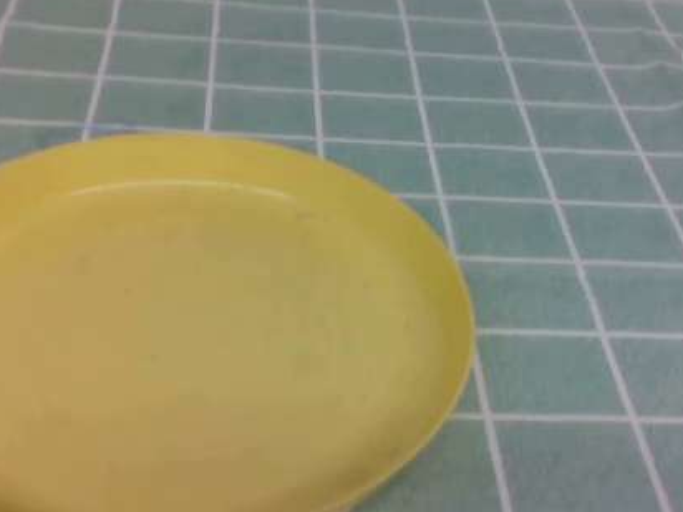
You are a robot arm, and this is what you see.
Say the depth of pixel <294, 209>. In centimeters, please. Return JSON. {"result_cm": 38.5}
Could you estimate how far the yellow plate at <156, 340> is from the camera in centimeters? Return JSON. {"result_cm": 32.6}
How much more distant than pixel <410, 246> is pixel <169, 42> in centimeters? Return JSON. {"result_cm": 11.7}
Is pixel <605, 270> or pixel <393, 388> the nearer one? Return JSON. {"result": "pixel <393, 388>"}
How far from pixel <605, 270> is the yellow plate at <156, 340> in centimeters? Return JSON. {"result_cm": 17.1}
